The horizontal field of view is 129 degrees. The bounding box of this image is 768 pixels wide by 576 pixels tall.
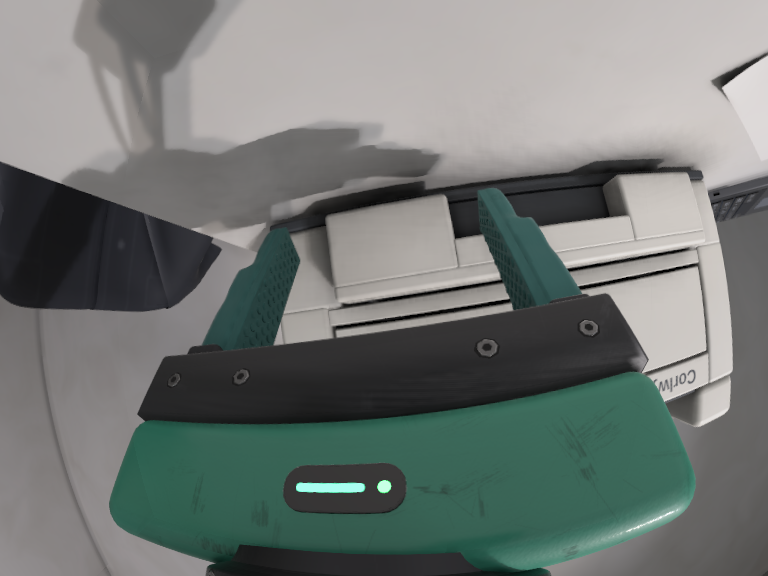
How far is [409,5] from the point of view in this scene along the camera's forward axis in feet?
0.215

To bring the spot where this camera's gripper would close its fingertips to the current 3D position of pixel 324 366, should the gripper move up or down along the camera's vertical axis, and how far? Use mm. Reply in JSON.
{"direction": "down", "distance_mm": 43}

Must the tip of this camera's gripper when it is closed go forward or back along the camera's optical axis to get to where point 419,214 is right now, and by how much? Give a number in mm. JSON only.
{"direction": "forward", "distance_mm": 29}

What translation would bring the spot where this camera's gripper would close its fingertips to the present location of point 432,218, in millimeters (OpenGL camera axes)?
(26, 9, -28)

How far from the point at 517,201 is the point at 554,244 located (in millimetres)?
42

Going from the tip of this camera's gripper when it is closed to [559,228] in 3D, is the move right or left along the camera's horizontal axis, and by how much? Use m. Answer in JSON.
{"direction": "right", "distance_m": 0.097}

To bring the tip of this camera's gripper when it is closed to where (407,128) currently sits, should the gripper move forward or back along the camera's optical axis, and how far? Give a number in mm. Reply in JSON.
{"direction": "back", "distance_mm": 19}

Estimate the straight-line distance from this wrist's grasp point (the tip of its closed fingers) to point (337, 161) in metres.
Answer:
0.039

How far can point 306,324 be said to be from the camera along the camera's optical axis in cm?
20.8

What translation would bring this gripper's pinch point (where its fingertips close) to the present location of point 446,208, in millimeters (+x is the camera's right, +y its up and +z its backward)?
(34, 15, -28)

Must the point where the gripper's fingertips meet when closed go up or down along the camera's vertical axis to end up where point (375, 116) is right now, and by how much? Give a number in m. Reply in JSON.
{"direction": "up", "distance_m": 0.038}

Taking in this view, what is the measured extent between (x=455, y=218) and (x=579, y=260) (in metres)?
0.078

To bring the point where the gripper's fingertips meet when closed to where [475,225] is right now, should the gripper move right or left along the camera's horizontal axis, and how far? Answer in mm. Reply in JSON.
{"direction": "right", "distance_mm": 56}

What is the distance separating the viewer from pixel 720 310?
6.62 inches

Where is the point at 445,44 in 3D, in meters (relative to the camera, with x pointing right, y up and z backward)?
(0.018, 0.072, -0.082)

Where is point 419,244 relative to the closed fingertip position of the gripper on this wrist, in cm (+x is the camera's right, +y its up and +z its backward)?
(1.9, -0.5, -2.8)

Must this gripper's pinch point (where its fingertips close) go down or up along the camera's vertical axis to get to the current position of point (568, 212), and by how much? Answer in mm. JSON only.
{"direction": "up", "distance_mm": 20}

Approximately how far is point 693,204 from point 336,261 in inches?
9.37

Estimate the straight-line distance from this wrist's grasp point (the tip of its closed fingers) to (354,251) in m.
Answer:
0.037

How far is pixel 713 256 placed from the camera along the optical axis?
0.172 metres
